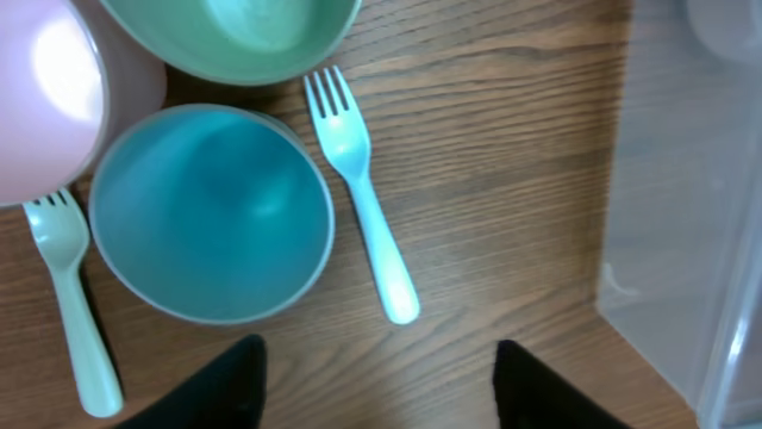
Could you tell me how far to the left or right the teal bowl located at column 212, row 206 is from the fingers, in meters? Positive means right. -0.082
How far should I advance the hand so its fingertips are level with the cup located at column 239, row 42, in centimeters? 12.5
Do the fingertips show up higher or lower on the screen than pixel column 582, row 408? higher
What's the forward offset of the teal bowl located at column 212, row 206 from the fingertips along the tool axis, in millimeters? 100
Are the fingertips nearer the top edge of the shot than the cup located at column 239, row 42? no
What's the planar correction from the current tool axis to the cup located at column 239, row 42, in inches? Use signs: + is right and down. (-2.6, -2.6)
